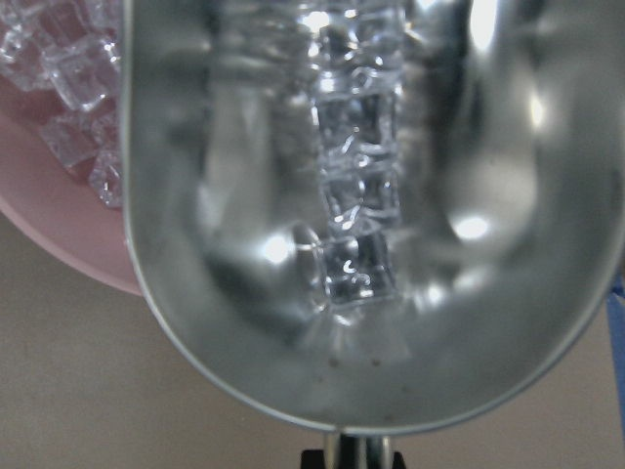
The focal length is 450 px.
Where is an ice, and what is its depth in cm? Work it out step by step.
Location: (104, 178)
Edge pixels: (105, 149), (105, 204)
Apparent size = 204 - 149 = 55 px
Real size ≈ 2.3 cm
Depth = focal length · real size / apparent size = 450 · 2.3 / 55 = 18.8 cm
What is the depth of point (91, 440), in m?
0.275
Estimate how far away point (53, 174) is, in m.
0.184
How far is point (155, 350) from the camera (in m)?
0.264
